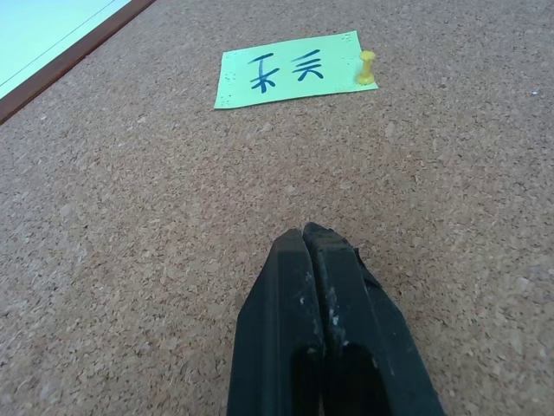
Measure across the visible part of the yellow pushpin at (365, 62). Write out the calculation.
Physical span: about 1.4 cm
Endpoints: (364, 84), (367, 50)
Span in pixels = sqrt((367 - 364)^2 + (84 - 50)^2) = 34 px
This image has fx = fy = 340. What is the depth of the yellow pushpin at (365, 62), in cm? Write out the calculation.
Depth = focal length * physical span / span in pixels = 340 * 1.4 / 34 = 14.0 cm
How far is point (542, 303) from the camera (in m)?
0.086
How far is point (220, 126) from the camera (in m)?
0.147
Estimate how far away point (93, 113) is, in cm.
16.8
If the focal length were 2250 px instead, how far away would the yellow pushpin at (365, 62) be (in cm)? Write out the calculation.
Depth = focal length * physical span / span in pixels = 2250 * 1.4 / 34 = 92.6 cm
